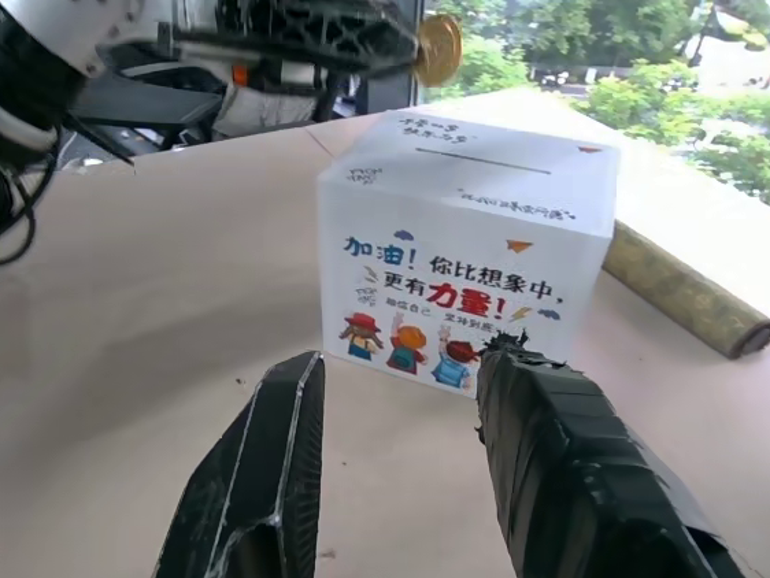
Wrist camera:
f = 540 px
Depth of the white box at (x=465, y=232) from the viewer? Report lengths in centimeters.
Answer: 29.6
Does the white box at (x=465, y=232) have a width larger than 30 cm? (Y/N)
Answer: N
